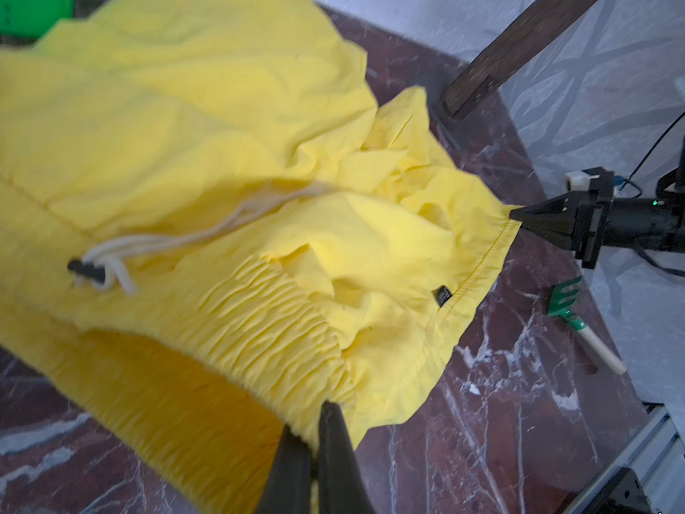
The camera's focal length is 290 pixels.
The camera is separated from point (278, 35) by 31cm.
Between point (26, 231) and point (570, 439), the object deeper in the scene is point (570, 439).
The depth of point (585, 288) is 59cm.
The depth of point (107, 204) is 16cm.
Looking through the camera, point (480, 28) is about 64cm away.
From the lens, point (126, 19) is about 23cm away.
